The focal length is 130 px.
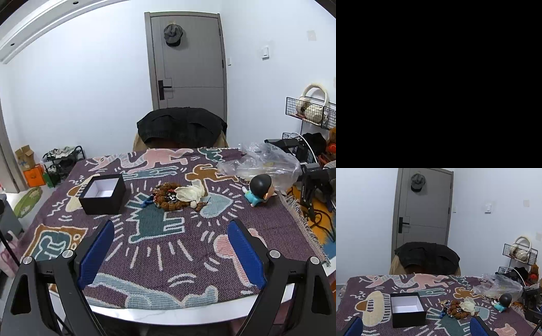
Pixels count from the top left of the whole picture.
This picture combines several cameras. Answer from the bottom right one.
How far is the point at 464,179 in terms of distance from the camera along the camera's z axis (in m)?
1.663

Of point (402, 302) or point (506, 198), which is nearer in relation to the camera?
point (402, 302)

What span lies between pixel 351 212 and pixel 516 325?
2.027 m

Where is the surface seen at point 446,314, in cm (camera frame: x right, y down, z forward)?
(3.4, 22.6, 43.2)

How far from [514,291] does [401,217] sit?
5.433 feet

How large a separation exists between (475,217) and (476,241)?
0.293 m

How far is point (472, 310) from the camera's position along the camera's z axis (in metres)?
0.449

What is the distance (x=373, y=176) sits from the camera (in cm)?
143.9

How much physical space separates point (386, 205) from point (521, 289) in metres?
1.783

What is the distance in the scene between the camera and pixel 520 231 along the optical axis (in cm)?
94.5

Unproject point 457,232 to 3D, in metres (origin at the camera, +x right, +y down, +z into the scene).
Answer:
(0.274, -0.286, 1.873)

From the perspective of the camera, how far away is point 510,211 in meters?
1.030

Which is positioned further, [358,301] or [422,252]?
[422,252]

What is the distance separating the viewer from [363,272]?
1.669 m

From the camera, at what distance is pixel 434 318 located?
0.395 m

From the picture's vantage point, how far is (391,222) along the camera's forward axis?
1.709 metres

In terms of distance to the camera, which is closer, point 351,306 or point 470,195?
point 351,306
